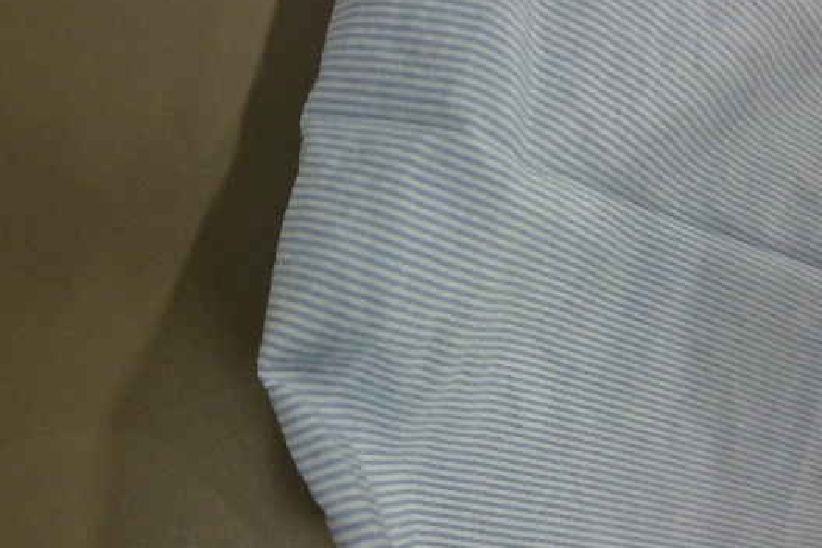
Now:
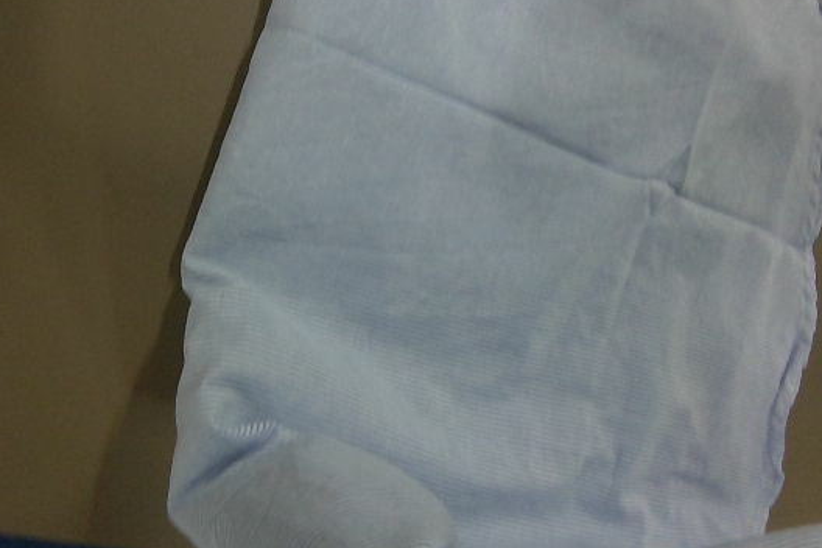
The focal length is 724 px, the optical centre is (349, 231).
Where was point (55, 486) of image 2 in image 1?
out of view
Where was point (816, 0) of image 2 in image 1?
out of view
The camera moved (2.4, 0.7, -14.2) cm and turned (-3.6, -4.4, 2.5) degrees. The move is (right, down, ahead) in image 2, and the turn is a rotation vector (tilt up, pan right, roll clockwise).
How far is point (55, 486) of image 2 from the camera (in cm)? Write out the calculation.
In image 1: out of view, so can't triangulate
Depth ≈ 30.2 cm
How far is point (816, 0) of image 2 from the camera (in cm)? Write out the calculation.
In image 1: out of view, so can't triangulate
Depth ≈ 40.7 cm
